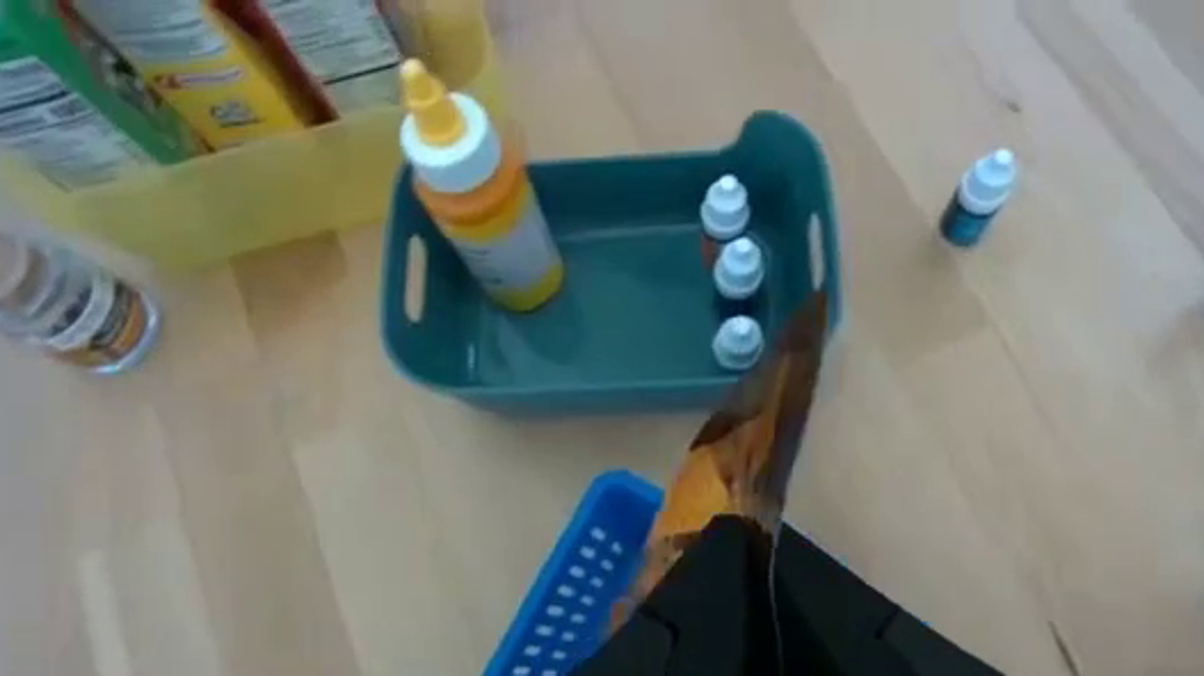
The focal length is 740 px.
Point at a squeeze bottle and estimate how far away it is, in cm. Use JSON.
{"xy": [469, 174], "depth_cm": 22.9}
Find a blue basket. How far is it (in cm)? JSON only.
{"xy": [560, 624], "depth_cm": 24.8}
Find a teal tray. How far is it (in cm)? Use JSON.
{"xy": [606, 352], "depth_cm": 30.4}
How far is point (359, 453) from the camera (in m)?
0.299
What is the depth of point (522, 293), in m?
0.294
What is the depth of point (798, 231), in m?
0.282
